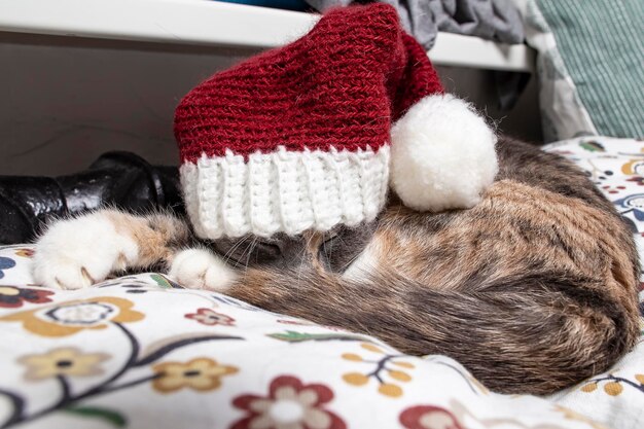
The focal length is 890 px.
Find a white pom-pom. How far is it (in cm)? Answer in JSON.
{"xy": [441, 154], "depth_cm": 49.3}
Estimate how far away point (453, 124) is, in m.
0.49
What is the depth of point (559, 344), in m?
0.44
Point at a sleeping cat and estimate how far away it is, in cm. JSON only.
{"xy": [417, 274], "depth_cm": 50.3}
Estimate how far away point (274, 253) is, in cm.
49.4
